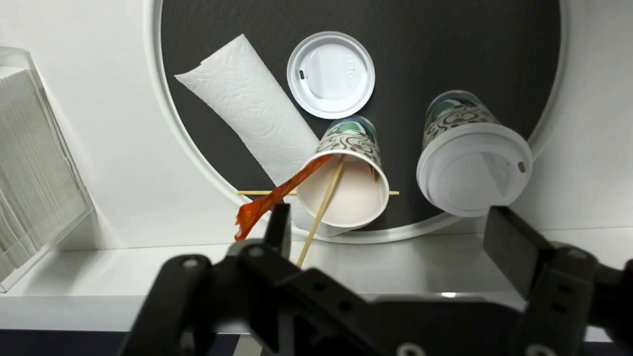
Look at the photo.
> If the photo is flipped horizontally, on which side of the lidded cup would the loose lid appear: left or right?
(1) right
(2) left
1
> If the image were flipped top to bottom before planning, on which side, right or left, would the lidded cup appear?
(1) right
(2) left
1
